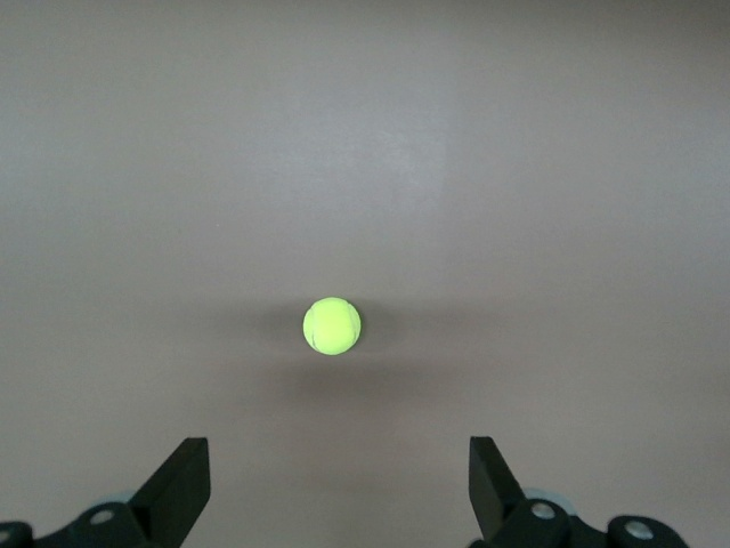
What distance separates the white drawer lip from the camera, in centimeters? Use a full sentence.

I can't spot any white drawer lip.

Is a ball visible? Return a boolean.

True

